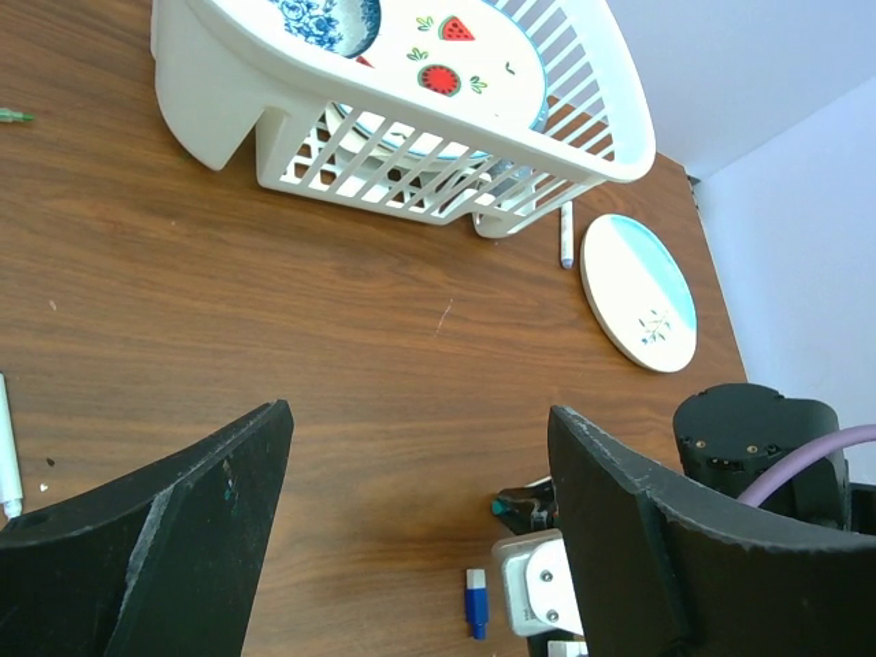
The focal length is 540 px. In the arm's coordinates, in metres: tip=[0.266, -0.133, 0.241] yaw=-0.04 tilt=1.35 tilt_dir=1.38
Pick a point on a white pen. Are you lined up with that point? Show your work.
White pen: at (10, 479)
Where the gripper would land, going straight down: (224, 516)
Gap right in the picture: about -0.107 m
Gap up in the picture: about 0.010 m
Picture right, in the arm's axes = (cos(yaw), sin(yaw)) = (cos(-0.04), sin(-0.04)) = (0.999, -0.040)
Picture up, in the arm's axes = (-sin(yaw), cos(yaw)) = (0.040, 0.999)
Move = gap right * picture right + gap up * picture up = -0.107 * (0.999, -0.040) + 0.010 * (0.040, 0.999) = (-0.106, 0.014) m
Goal = tip + move = (0.266, -0.133) + (-0.106, 0.014) = (0.160, -0.119) m
Distance to move = sqrt((-0.106)^2 + 0.014^2) = 0.107 m
Lined up (within 0.02 m)? 0.107 >= 0.02, so no
